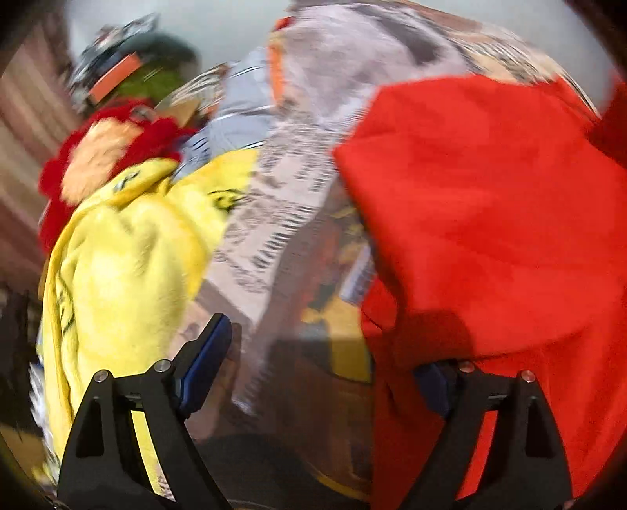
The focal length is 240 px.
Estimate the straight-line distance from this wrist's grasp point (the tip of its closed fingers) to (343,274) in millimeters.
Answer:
30

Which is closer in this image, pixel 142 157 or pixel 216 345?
pixel 216 345

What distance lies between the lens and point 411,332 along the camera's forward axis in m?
0.088

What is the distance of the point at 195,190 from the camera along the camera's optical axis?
19.7cm

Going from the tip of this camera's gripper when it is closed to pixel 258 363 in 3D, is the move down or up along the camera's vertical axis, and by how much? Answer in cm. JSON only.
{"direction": "down", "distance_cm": 1.9}

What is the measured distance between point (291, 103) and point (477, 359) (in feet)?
0.950

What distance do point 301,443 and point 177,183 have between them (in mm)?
239

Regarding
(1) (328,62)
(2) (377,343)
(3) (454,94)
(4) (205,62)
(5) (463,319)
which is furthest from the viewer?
(4) (205,62)

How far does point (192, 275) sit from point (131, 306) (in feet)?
0.145

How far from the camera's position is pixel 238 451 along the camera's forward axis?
0.076 metres

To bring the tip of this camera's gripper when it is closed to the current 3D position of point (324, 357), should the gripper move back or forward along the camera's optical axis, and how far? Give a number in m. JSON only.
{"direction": "back", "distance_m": 0.022}

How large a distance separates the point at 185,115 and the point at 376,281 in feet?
1.720

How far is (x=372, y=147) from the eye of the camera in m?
0.166

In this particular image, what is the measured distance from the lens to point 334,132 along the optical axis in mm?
230

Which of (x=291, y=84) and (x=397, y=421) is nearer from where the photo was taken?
(x=397, y=421)

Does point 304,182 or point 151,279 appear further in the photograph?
point 304,182

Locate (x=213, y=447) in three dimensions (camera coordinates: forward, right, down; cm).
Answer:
(7.6, -4.6, 8.9)

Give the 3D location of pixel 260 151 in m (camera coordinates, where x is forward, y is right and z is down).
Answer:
(0.214, -0.051, -0.099)

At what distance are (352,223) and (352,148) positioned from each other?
0.213ft

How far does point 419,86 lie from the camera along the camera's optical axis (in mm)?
165

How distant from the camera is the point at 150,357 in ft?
0.301

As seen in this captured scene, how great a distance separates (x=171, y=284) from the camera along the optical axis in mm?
120

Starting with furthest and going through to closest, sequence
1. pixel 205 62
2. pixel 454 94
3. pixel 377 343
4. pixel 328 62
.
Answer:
pixel 205 62 > pixel 328 62 > pixel 454 94 > pixel 377 343

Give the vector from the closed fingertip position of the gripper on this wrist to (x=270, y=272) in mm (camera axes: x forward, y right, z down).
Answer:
(13, -25, -23)

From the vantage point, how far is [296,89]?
0.782 feet

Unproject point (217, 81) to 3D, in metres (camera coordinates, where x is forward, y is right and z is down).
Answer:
(0.547, -0.288, -0.522)

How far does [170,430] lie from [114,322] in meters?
0.087
